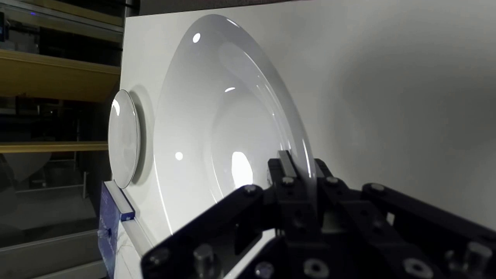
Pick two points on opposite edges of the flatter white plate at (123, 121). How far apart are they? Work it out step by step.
True size ≈ 22.6 cm
Edge pixels: (124, 90), (124, 187)
Size in the image = 187 - 90 = 97 px
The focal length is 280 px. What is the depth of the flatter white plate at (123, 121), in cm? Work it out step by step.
Distance = focal length · true size / size in the image = 280 · 22.6 / 97 = 65.2 cm
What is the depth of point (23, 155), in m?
2.338
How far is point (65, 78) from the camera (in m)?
2.499
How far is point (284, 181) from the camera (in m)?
0.131
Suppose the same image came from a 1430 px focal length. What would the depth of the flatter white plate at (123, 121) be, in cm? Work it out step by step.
Distance = focal length · true size / size in the image = 1430 · 22.6 / 97 = 333.2 cm
